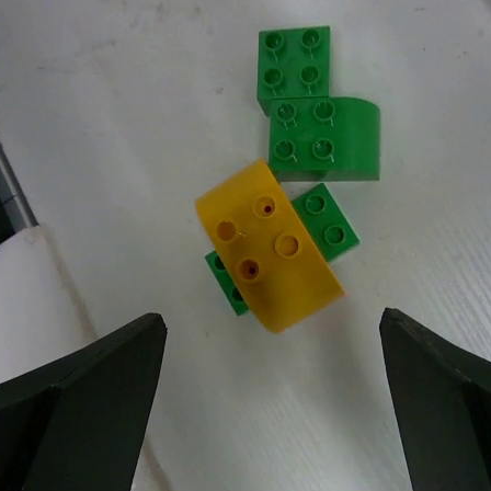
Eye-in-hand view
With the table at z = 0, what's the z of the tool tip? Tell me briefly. To bring its tips level with the table, the hand must descend 4.9 centimetres.
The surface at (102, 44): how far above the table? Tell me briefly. Measured up from the table, the surface at (102, 44) is at 0.0 centimetres.
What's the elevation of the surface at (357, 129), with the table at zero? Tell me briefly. The surface at (357, 129) is 1.7 centimetres above the table.
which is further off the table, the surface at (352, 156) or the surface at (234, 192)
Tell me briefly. Of the surface at (352, 156) and the surface at (234, 192), the surface at (234, 192) is higher.
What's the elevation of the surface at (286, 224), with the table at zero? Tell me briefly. Measured up from the table, the surface at (286, 224) is at 4.8 centimetres.
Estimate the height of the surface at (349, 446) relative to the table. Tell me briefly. Measured up from the table, the surface at (349, 446) is at 0.0 centimetres.
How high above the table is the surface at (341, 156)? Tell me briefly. Measured up from the table, the surface at (341, 156) is at 1.9 centimetres.
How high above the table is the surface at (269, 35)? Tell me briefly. Relative to the table, the height of the surface at (269, 35) is 2.0 centimetres.
